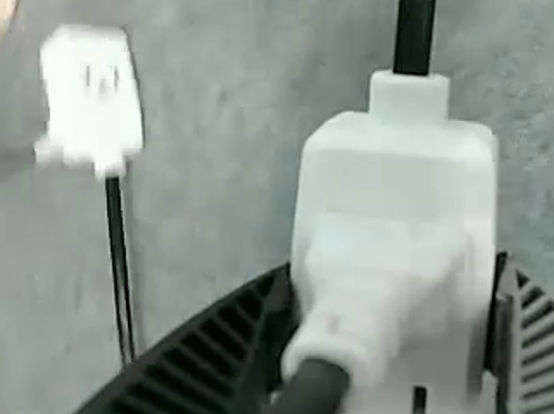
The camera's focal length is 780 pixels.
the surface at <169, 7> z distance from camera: 30.0 cm
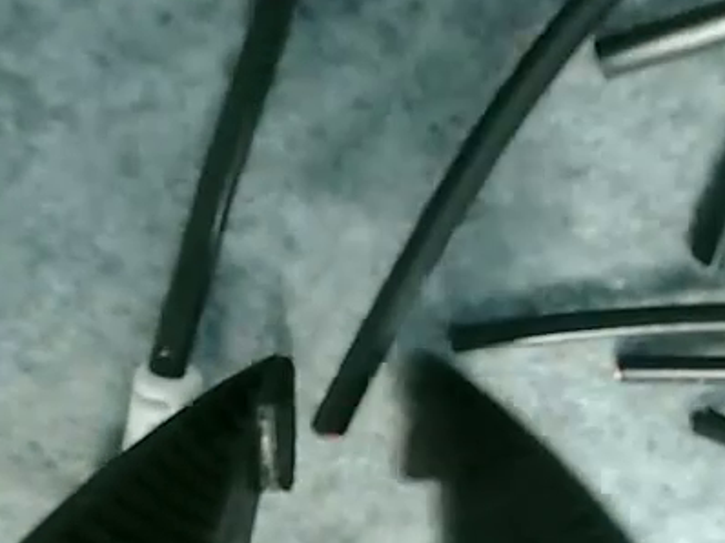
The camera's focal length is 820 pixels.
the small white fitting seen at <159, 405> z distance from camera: 11.6 cm
